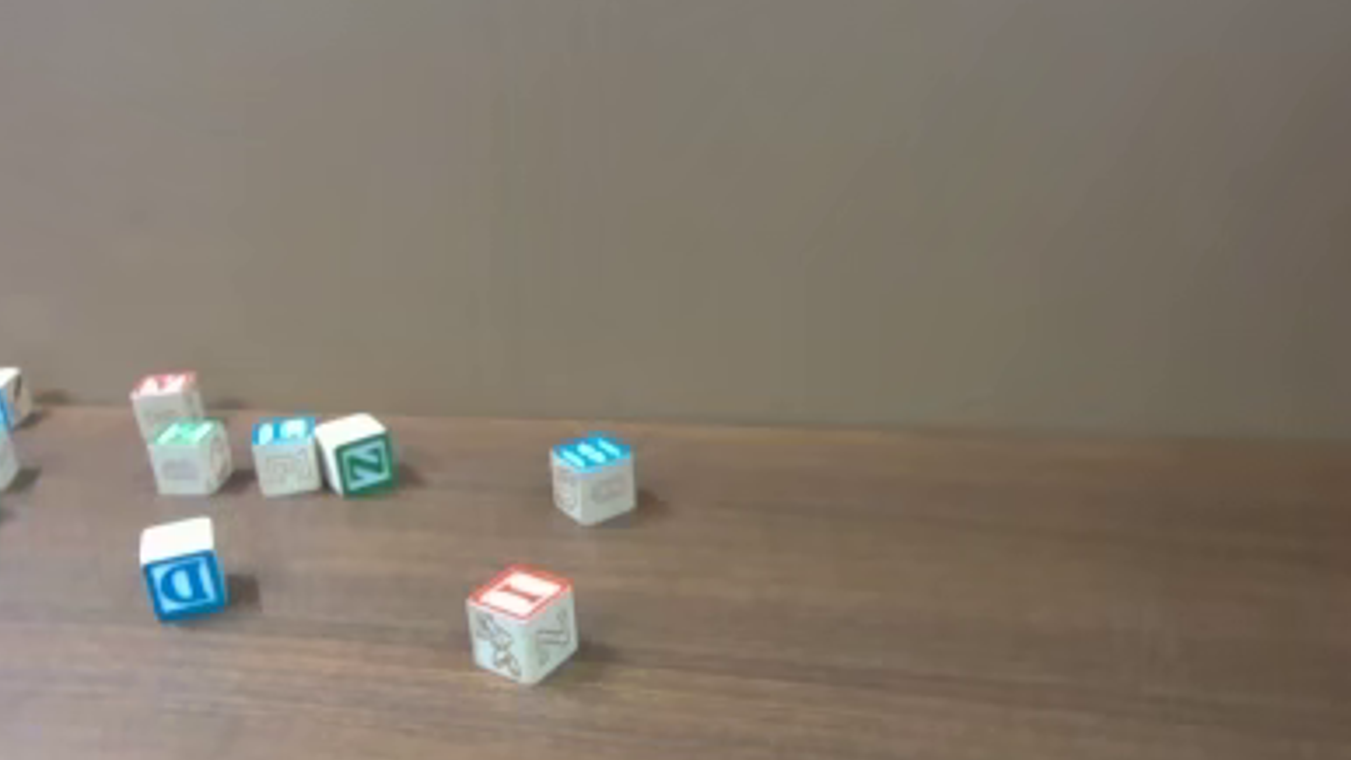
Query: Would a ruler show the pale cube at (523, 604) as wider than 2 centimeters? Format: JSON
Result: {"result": true}
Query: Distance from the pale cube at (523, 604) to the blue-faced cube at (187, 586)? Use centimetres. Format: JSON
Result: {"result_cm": 16.0}
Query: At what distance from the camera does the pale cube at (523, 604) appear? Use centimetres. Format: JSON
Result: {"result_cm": 42.7}
